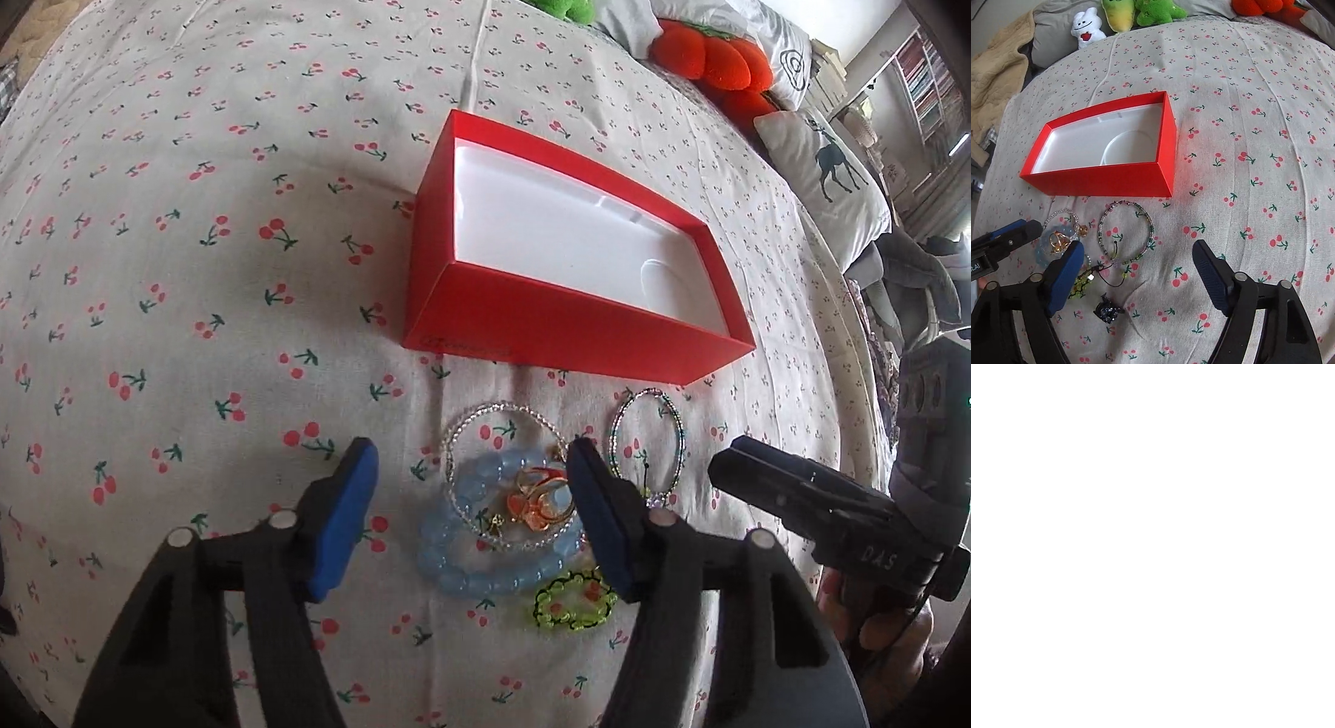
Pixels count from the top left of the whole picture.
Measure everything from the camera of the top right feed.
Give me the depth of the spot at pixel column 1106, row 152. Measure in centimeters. roughly 17 centimeters
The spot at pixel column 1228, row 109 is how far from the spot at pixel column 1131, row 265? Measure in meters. roughly 0.21 meters
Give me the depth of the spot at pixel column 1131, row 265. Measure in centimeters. roughly 14 centimeters
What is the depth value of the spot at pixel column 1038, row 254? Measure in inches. roughly 7 inches
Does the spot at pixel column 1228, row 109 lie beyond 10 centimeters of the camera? yes
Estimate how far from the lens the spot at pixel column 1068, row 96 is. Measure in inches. roughly 13 inches
